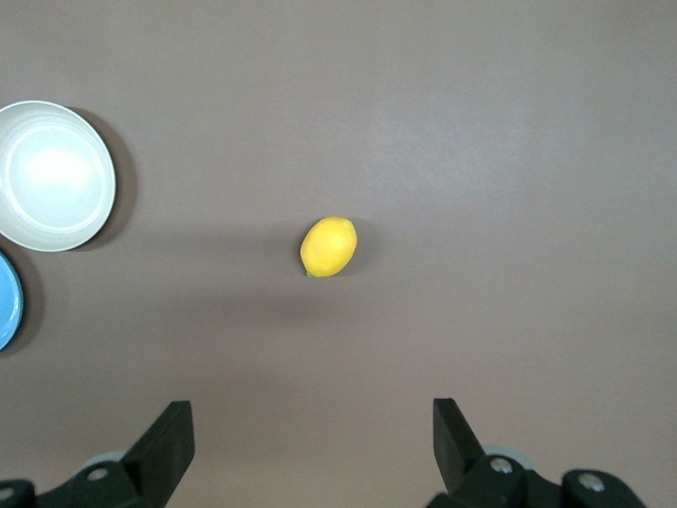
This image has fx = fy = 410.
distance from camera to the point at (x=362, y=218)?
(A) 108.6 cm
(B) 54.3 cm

(B) 54.3 cm

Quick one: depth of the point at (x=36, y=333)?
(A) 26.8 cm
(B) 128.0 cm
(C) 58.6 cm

(C) 58.6 cm

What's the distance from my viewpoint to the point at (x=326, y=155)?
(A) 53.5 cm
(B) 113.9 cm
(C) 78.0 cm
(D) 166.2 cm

(A) 53.5 cm

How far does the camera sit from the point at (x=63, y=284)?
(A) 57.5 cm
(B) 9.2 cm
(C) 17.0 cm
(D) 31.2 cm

(A) 57.5 cm

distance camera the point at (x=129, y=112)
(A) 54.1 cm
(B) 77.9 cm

(A) 54.1 cm

